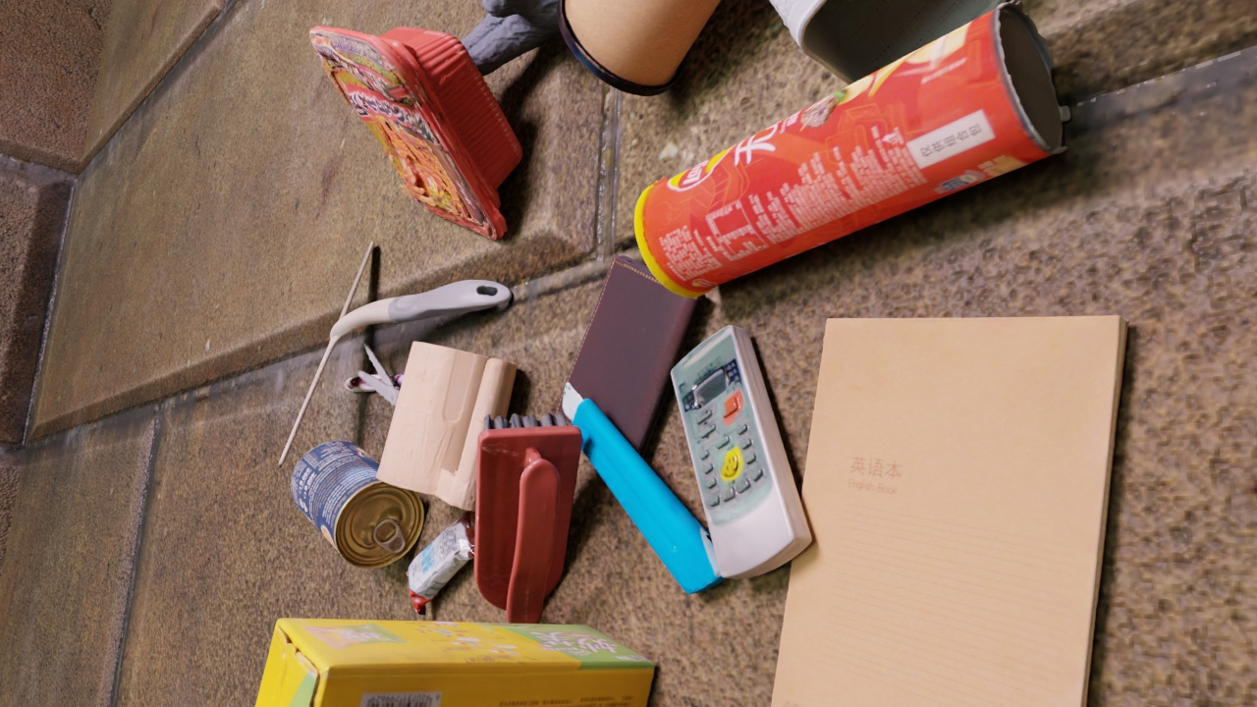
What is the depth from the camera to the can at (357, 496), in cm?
76.0
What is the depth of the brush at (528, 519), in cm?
57.0
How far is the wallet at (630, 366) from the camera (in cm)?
58.5
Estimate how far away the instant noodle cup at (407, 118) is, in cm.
72.6
